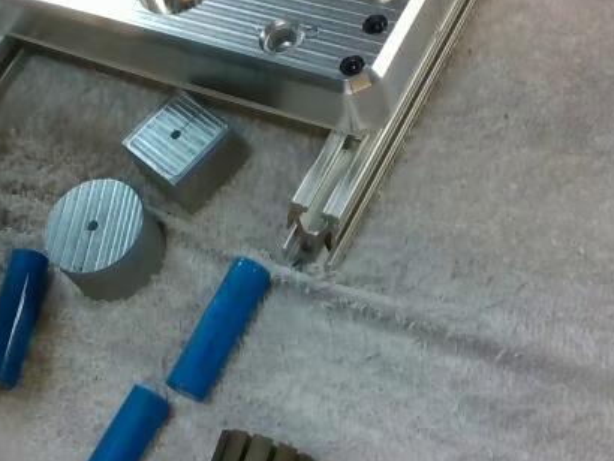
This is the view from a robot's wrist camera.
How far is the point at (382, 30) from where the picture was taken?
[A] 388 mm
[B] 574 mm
A
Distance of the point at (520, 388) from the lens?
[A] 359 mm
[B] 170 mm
A
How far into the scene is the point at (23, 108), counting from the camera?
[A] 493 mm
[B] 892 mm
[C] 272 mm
A
